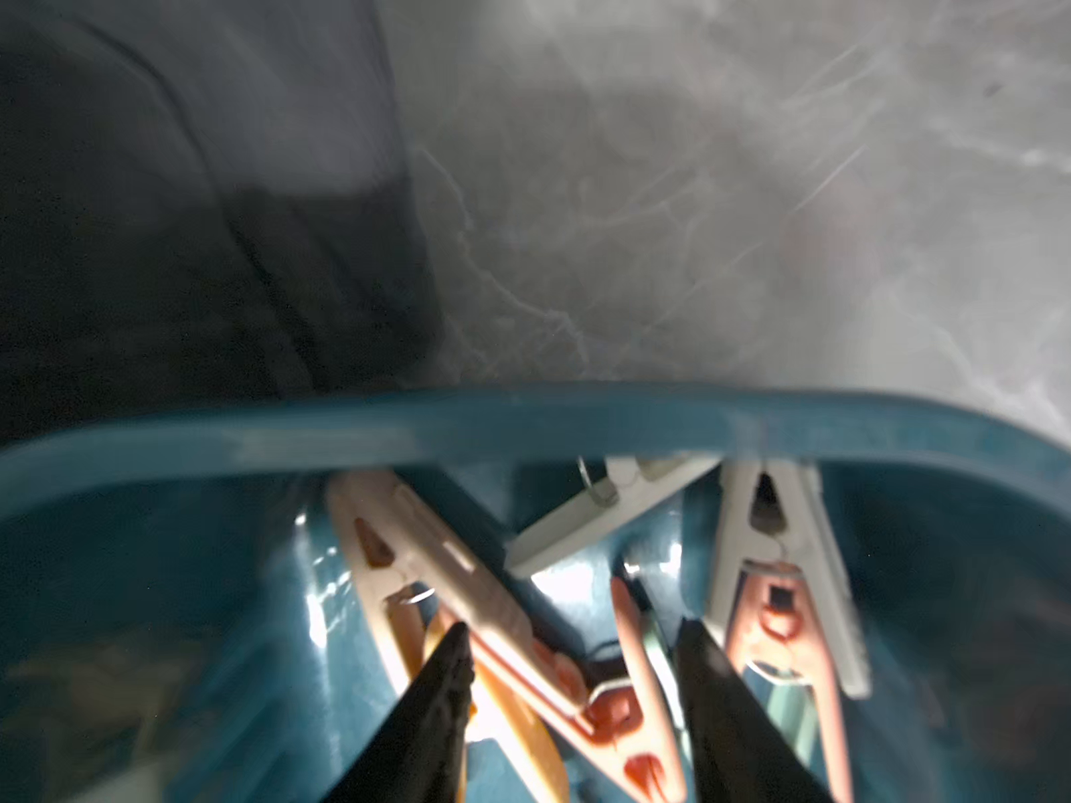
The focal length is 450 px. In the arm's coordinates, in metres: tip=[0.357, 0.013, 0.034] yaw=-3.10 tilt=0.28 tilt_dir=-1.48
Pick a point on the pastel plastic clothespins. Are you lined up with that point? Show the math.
Pastel plastic clothespins: pixel (450, 571)
Where the gripper would land: (568, 589)
Error right in the image ≈ -0.027 m
Error up in the image ≈ 0.012 m
Image right, in the arm's axes = (cos(yaw), sin(yaw)) = (cos(-3.10), sin(-3.10)) = (-0.999, -0.042)
Image up, in the arm's axes = (-sin(yaw), cos(yaw)) = (0.042, -0.999)
Move = error right * image right + error up * image up = -0.027 * (-0.999, -0.042) + 0.012 * (0.042, -0.999) = (0.027, -0.011) m
New position = tip + move = (0.357, 0.013) + (0.027, -0.011) = (0.384, 0.002) m
Distance to move = sqrt(0.027^2 + (-0.011)^2) = 0.029 m
Lined up (within 0.02 m)? 0.029 >= 0.02, so no
